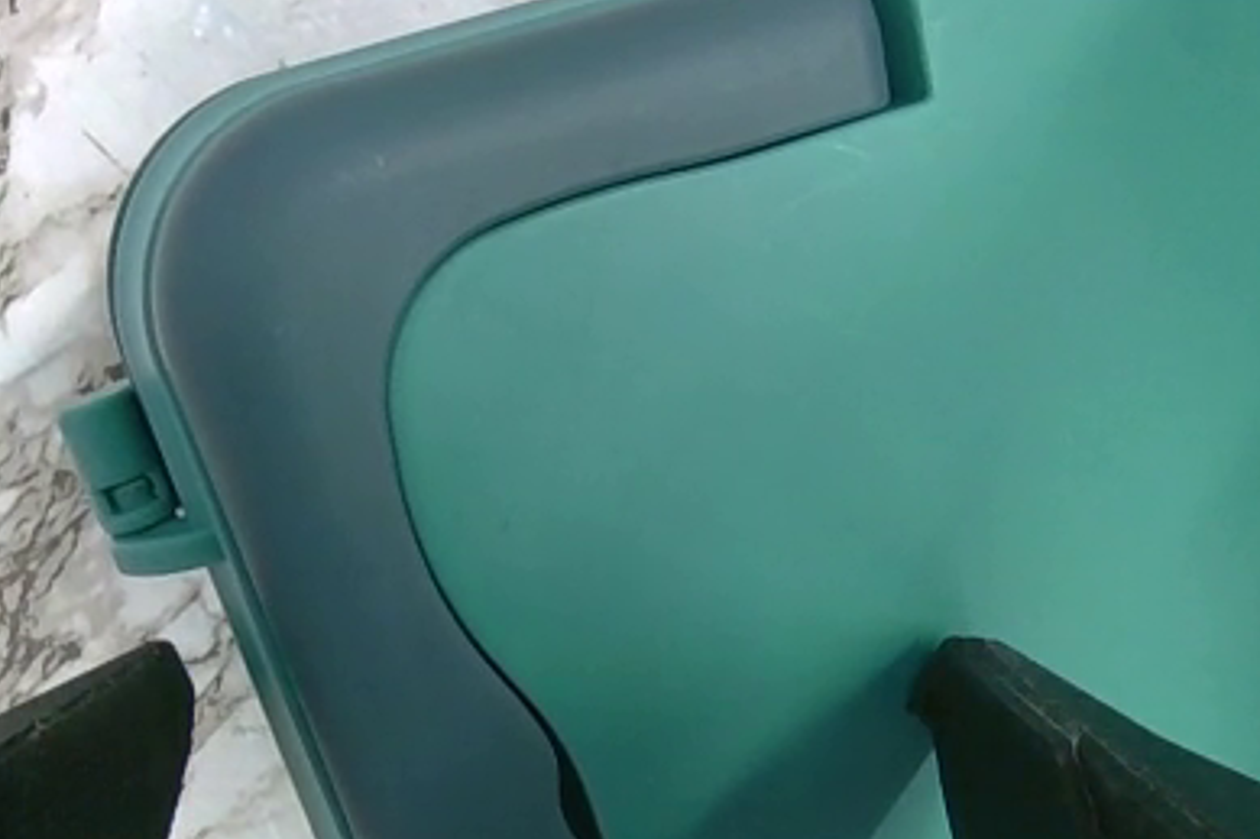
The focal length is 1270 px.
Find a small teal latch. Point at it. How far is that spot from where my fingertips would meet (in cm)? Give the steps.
Where the fingertips would meet: at (559, 670), depth ≈ 14.9 cm
Small teal latch: at (160, 542), depth ≈ 12.0 cm
Forward = object depth - fingertip depth = 12.0 - 14.9 = -2.9 cm
Right of the fingertips ≈ -3.7 cm
Down from the fingertips ≈ -1.6 cm
Distance = sqrt(forward^2 + right^2 + down^2) = sqrt((-2.9)^2 + (-3.7)^2 + (-1.6)^2) = 5.0 cm
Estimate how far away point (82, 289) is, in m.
0.248
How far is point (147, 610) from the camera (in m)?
0.265
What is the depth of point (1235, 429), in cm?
15.7
